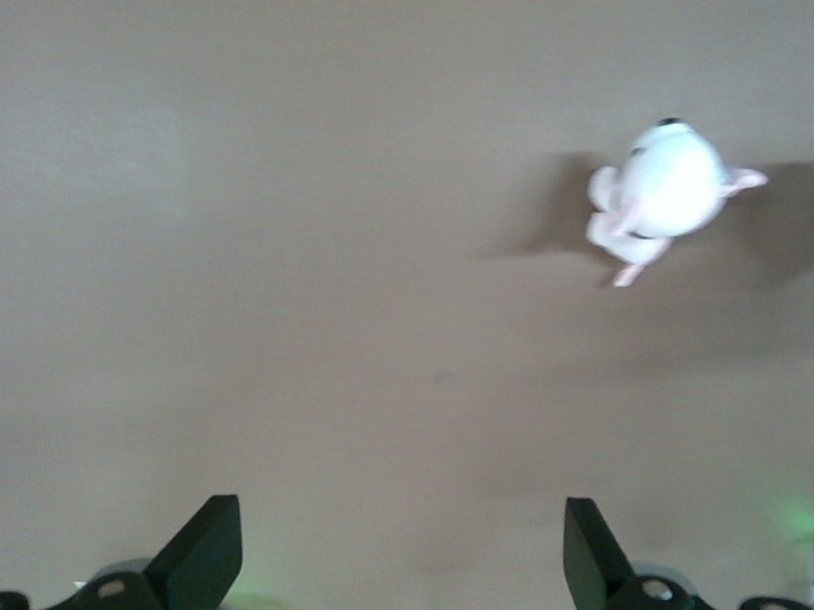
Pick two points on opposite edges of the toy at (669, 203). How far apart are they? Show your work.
True size ≈ 10.1 cm
Edges: (631, 151), (691, 232)
Apparent size = √((691 − 631)² + (232 − 151)²) = 101 px
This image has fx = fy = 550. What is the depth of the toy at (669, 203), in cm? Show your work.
Distance from the camera = focal length × true size ÷ apparent size = 550 × 10.1 ÷ 101 = 55.0 cm
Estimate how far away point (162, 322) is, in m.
0.64
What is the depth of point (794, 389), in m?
0.77
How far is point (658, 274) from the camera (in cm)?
70.9
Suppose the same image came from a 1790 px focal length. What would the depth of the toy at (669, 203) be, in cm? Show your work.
Distance from the camera = focal length × true size ÷ apparent size = 1790 × 10.1 ÷ 101 = 179.0 cm
